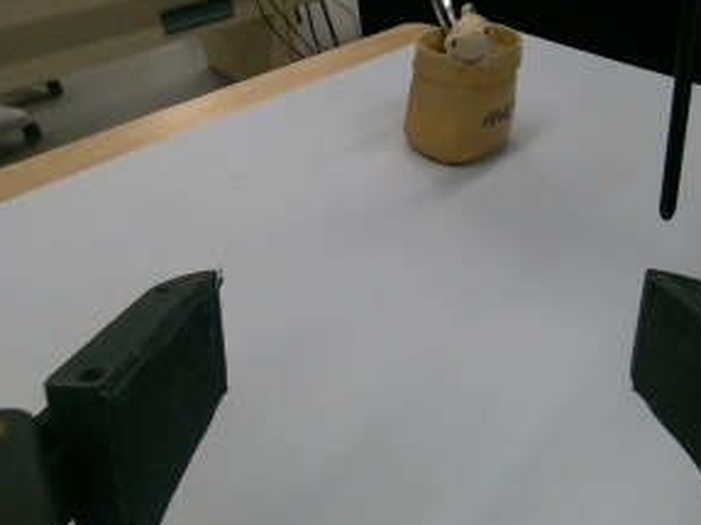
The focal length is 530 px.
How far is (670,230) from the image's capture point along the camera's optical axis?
320 mm

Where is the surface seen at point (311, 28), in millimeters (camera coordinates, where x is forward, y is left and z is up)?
(1738, 125, 764)

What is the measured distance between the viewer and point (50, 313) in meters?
0.301

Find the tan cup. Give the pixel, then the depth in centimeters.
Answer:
(462,91), 35.4 centimeters

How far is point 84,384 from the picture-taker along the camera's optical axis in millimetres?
63

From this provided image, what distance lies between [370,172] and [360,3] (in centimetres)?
127.2

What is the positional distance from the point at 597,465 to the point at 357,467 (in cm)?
10.0

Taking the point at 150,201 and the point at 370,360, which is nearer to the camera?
the point at 370,360

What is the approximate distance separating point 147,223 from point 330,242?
12.6cm

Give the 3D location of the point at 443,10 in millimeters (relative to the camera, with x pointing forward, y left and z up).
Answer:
(379, -67, 181)

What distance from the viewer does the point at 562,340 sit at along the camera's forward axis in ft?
0.864

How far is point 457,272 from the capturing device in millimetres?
306

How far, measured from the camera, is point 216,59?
2059 millimetres

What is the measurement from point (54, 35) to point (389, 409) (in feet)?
4.602

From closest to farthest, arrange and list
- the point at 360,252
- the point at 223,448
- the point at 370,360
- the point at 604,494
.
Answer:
1. the point at 604,494
2. the point at 223,448
3. the point at 370,360
4. the point at 360,252

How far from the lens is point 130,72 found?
2103 mm

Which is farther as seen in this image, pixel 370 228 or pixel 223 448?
pixel 370 228

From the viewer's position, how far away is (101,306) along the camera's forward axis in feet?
0.996
